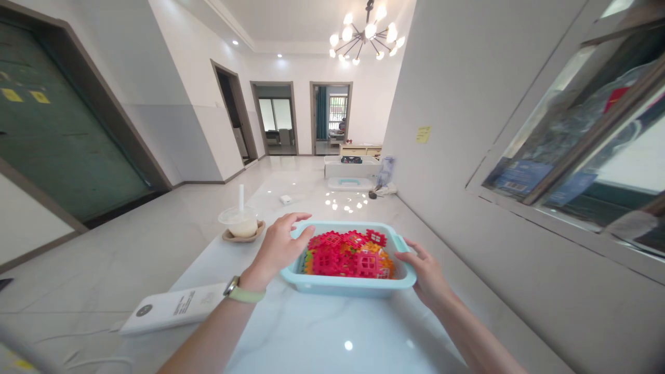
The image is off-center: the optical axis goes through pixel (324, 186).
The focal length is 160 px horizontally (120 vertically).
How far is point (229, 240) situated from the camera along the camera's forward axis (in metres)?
0.47

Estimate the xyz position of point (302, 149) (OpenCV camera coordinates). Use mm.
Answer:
(-608, -1377, 4548)

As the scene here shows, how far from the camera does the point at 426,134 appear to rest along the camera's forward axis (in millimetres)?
589

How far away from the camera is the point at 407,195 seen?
71.4cm

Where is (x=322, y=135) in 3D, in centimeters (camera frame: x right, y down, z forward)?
(-5.1, -309.5, 750.2)

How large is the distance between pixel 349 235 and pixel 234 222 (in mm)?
332

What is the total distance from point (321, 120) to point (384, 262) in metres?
7.59

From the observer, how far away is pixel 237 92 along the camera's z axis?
117.03 inches

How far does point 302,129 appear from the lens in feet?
13.58

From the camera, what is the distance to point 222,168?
2.46 m

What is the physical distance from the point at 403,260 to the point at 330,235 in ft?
0.55

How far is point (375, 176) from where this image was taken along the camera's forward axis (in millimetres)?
1009

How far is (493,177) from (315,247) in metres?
0.48

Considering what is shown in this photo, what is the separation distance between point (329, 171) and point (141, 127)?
7.993 feet

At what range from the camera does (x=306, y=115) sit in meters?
3.65

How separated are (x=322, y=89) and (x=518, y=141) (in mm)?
7015

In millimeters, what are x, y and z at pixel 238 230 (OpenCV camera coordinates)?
(-249, 173, 471)

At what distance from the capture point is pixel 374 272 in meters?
0.30
